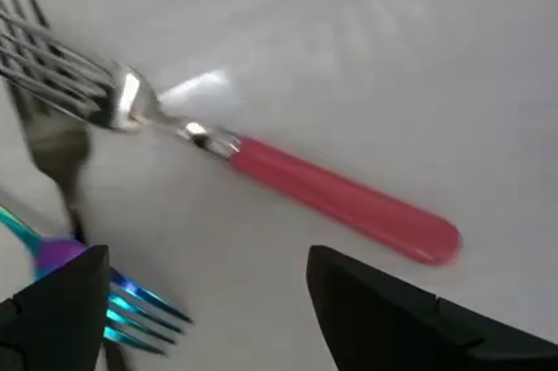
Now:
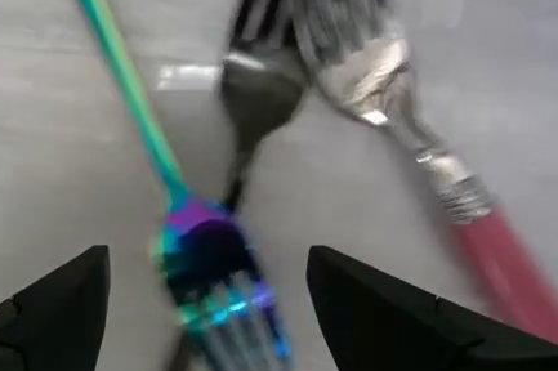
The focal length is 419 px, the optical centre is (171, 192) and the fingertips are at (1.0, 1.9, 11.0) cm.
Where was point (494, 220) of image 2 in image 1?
[251, 146]
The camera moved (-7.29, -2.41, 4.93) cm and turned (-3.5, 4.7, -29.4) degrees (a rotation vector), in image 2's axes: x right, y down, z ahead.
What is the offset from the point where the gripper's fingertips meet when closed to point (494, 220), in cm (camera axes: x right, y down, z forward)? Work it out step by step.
In image 1: (251, 146)
Lens distortion: small
Without the rotation = (251, 146) rotated by (3.5, -4.7, 29.4) degrees = (236, 158)
Disparity in x = 236 - 494 = -258 px
Pixels from centre = 236 - 171 = 65 px
Depth = (focal length * move right - pixels from centre * move ahead) / disparity = (419 * (-7.29) - 65 * 4.93) / (-258) = (-3054.51 - 320.45) / (-258) = -3374.96 / (-258) = 13.1 cm
Right of the camera ~ 10.3 cm
Down from the camera ~ 0.9 cm
Offset = (right, down, depth) - fingertips = (10.3, 0.9, 13.1) - (1.0, 1.9, 11.0) = (9.3, -1.0, 2.1) cm
Between the fingers? no
